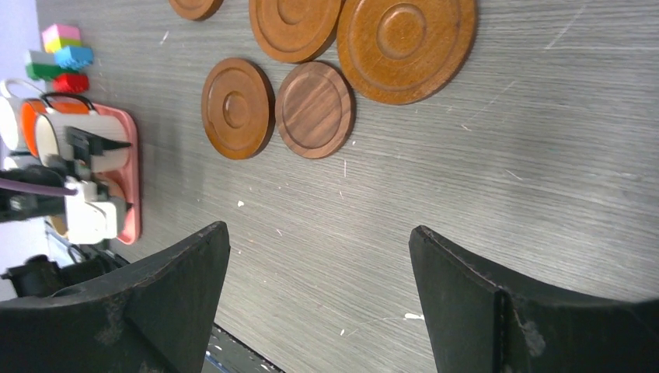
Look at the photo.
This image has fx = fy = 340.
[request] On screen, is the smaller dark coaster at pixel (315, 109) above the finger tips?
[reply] Yes.
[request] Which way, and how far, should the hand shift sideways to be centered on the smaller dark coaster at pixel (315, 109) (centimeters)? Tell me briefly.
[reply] Around 0.6cm left.
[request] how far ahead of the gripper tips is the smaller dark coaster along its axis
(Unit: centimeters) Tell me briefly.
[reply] 17.8cm in the pointing direction.
